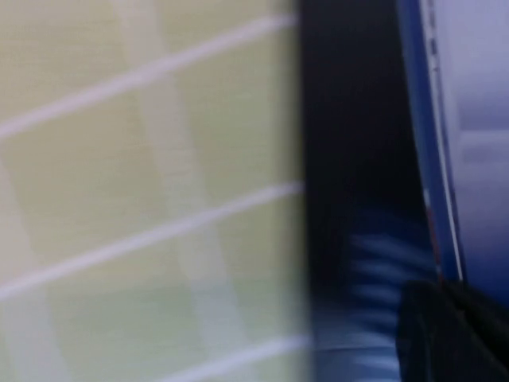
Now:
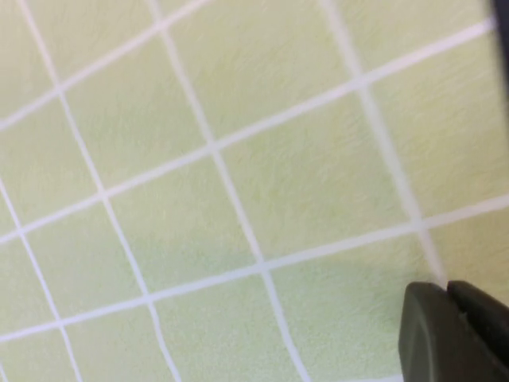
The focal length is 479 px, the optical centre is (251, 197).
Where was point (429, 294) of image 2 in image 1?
on the gripper
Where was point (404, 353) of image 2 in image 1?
on the gripper
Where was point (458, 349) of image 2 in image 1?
on the gripper
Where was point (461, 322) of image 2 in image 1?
on the gripper
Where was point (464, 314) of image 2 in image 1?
on the gripper
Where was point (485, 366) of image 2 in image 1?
on the gripper
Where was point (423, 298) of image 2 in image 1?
on the gripper
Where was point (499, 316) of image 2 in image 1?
on the gripper
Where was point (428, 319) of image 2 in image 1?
on the gripper
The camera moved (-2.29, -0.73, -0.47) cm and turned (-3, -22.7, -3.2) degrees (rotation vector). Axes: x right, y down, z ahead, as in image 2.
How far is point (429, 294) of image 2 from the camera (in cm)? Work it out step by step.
In image 1: it moves with the camera, so can't triangulate
Estimated depth ≈ 10.2 cm
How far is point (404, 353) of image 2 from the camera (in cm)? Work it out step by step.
In image 1: it moves with the camera, so can't triangulate
Estimated depth ≈ 11.2 cm
